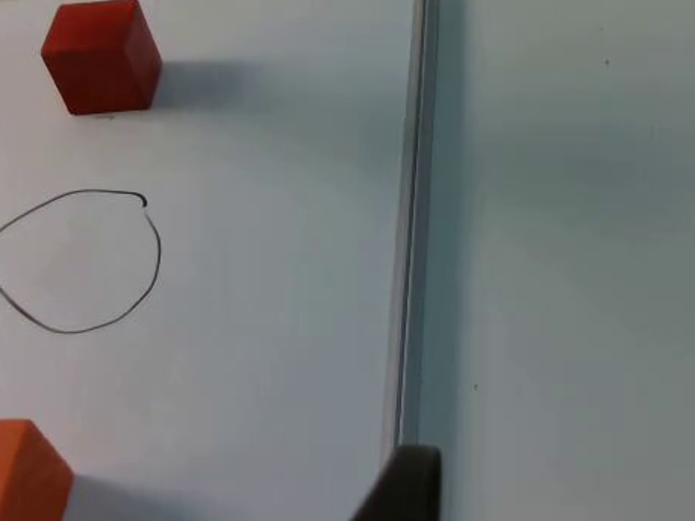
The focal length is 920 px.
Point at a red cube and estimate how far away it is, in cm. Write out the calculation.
Position in the image: (100, 56)
Edge pixels: (45, 62), (158, 51)
Size in pixels = sqrt((158 - 45)^2 + (62 - 51)^2) = 114 px
Actual size ≈ 6.8 cm
Distance = focal length * actual size / size in pixels = 920 * 6.8 / 114 = 54.9 cm
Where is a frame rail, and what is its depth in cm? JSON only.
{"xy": [414, 211], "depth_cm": 51.3}
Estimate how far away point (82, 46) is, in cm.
54.4
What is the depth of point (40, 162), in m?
0.556
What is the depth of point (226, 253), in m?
0.501
